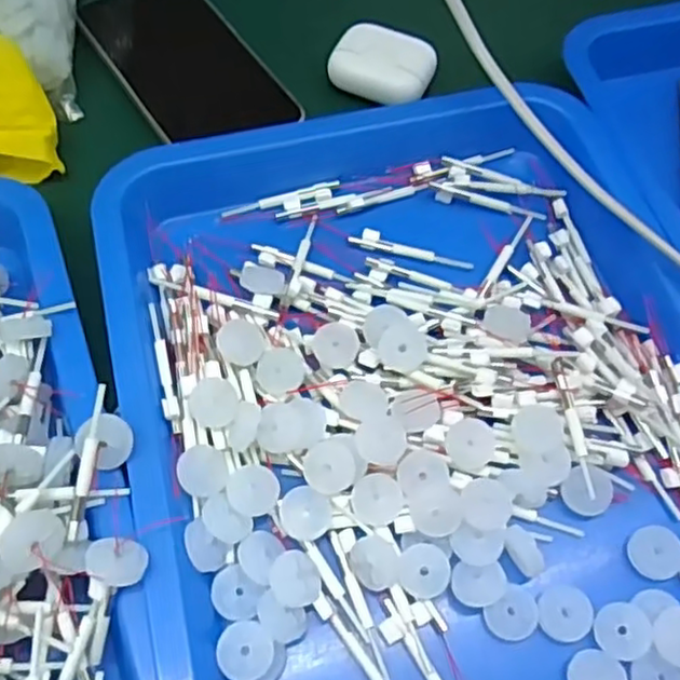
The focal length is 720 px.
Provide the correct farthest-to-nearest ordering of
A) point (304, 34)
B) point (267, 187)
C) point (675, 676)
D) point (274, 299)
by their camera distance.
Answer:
point (304, 34), point (267, 187), point (274, 299), point (675, 676)

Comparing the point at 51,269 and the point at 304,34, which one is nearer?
the point at 51,269

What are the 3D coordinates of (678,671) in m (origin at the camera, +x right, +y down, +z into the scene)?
(0.129, 0.126, 0.274)

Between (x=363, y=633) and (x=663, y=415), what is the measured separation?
0.159 m

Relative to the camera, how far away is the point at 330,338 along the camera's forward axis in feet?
1.074

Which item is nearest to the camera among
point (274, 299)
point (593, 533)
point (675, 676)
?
point (675, 676)

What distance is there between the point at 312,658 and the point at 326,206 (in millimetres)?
217

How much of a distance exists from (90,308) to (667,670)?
0.911 ft

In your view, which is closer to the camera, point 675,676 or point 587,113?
point 675,676

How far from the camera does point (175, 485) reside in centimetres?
28.5

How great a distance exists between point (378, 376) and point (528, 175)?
6.05 inches

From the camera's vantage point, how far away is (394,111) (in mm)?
396

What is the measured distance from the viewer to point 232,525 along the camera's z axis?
284 mm

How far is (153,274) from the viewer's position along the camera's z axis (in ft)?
1.130

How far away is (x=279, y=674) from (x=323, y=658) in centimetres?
1.8

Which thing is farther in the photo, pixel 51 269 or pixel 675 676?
pixel 51 269

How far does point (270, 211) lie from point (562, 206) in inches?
6.03

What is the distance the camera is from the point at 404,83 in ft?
1.326

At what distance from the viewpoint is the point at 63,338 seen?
31.1 centimetres

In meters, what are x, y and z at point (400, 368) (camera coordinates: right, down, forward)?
(0.027, 0.013, 0.321)

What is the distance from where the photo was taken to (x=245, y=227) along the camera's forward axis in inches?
14.65

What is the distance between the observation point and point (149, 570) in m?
0.264

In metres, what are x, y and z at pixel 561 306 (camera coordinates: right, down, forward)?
(0.107, -0.016, 0.346)
